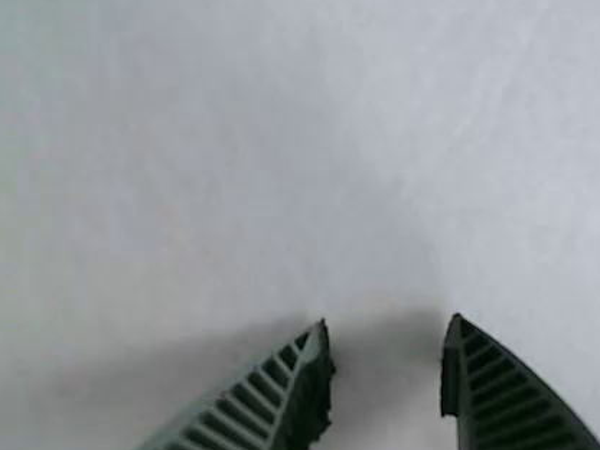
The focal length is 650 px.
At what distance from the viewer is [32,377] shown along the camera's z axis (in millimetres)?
135

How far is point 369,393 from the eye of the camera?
5.47 inches

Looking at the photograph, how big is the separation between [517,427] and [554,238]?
59 mm

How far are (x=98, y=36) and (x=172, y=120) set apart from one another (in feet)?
0.07

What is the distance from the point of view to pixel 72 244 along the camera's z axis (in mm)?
136

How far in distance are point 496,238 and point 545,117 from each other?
30 mm

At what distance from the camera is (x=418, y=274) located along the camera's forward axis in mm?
139

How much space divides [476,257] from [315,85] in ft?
0.17

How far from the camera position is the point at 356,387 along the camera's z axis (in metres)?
0.14

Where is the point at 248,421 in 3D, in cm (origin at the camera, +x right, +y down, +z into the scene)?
(-0.8, 3.0, 10.3)

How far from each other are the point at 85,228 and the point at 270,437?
2.47 inches

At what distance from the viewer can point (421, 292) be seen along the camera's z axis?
0.14m

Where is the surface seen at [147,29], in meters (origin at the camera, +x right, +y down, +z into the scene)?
(-0.031, -0.040, 0.138)

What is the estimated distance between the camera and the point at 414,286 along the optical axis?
0.456 feet

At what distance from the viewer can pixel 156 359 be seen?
0.14 meters

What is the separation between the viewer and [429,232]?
0.14 meters

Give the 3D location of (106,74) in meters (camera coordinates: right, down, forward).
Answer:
(-0.039, -0.031, 0.137)

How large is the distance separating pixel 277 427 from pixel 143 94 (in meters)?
0.07
